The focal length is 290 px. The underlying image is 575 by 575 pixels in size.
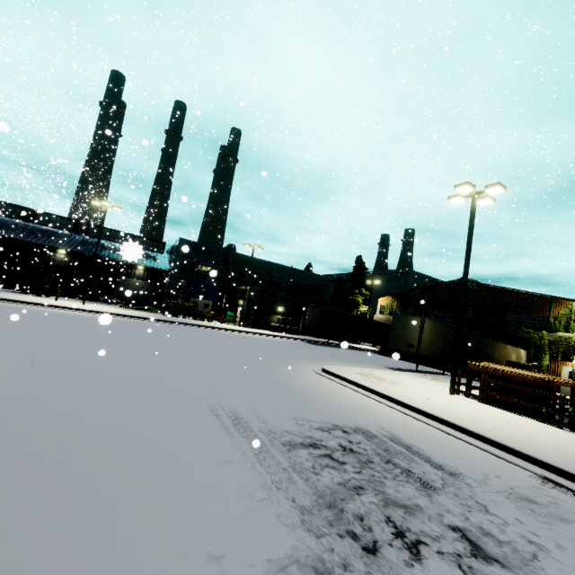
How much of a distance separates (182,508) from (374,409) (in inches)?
294

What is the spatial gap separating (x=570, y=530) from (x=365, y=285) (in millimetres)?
43213

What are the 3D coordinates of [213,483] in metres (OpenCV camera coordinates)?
(-1.07, 2.83, 4.14)

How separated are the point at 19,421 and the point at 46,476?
1.94 meters

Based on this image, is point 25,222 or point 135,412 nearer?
point 135,412

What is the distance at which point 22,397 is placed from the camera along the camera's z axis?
5.89 m

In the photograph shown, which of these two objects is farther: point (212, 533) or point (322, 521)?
point (322, 521)

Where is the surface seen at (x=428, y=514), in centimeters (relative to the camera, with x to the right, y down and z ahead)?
(211, 341, 432)

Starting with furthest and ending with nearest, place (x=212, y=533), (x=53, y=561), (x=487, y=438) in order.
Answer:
(x=487, y=438) > (x=212, y=533) > (x=53, y=561)

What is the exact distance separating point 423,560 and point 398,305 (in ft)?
130

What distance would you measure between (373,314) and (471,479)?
2436 inches

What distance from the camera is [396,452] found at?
6.40 metres

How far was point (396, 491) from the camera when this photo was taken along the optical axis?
189 inches

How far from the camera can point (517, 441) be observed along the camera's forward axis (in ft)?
25.9

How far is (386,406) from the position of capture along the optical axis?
33.6 ft

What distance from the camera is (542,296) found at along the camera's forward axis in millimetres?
26641

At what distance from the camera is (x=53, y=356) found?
927 cm

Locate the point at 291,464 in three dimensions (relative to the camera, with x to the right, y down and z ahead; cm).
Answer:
(7, 313, 507)

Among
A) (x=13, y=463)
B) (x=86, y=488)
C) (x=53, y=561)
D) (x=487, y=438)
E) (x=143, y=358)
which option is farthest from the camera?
(x=143, y=358)

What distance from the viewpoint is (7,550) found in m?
2.64

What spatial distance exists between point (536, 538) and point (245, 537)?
4284 mm

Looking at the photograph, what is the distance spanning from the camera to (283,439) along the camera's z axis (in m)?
6.03

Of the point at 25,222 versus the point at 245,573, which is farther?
the point at 25,222
